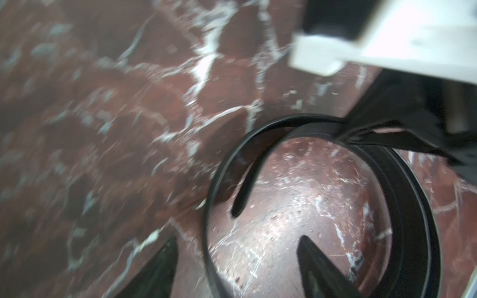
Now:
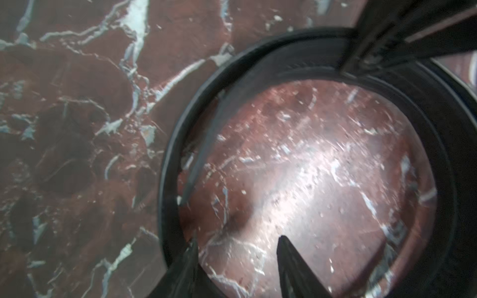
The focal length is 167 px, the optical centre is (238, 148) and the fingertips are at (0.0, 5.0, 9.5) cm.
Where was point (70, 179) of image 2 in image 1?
[126, 169]
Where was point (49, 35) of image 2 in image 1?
[142, 64]
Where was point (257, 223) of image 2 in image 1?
[258, 233]
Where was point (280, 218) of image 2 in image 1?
[275, 233]
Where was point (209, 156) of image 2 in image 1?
[232, 174]
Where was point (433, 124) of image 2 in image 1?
[390, 184]
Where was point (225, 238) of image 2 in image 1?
[232, 241]
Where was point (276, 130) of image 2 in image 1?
[281, 165]
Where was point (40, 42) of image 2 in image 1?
[134, 67]
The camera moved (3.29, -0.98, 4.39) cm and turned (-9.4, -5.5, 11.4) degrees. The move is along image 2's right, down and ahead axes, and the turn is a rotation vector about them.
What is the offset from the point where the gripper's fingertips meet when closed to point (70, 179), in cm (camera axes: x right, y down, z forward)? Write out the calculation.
Match in image 1: (126, 169)
Lens distortion: small
Corrected for the turn = (126, 169) rotated by (9.4, 5.5, -11.4) degrees = (153, 160)
Shift in x = 153 − 70 = 83 px
Pixels from centre = 153 − 238 = -85 px
Depth = (focal length × move right − pixels from centre × move ahead) ÷ shift = (167 × 3.29 − (-85) × 4.39) ÷ 83 = (549.43 − (-373.15)) ÷ 83 = 922.58 ÷ 83 = 11.1 cm
Right of the camera ≈ -11.2 cm
Down from the camera ≈ 1.9 cm
Offset = (right, down, depth) − fingertips = (-11.2, 1.9, 11.1) − (0.0, 5.0, 9.5) = (-11.2, -3.1, 1.6) cm
Is that point where the fingertips would close? no
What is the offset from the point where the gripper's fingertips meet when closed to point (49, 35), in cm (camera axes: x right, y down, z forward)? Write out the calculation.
Match in image 1: (142, 64)
Lens distortion: small
Corrected for the turn = (142, 64) rotated by (9.4, 5.5, -11.4) degrees = (137, 53)
Shift in x = 137 − 49 = 88 px
Pixels from centre = 137 − 238 = -101 px
Depth = (focal length × move right − pixels from centre × move ahead) ÷ shift = (167 × 3.29 − (-101) × 4.39) ÷ 88 = (549.43 − (-443.39)) ÷ 88 = 992.82 ÷ 88 = 11.3 cm
Right of the camera ≈ -12.8 cm
Down from the camera ≈ -7.2 cm
Offset = (right, down, depth) − fingertips = (-12.8, -7.2, 11.3) − (0.0, 5.0, 9.5) = (-12.8, -12.2, 1.8) cm
Is that point where the fingertips would close? no
